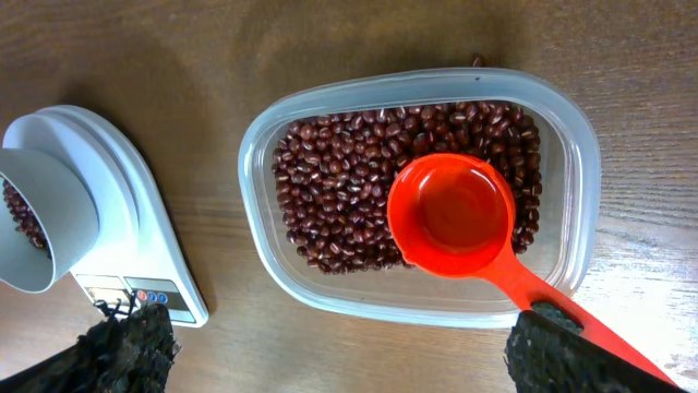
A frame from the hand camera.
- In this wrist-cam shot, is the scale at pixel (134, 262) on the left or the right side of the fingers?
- left
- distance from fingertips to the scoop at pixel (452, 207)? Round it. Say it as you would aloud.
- eleven centimetres
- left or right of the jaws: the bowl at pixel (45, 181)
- left
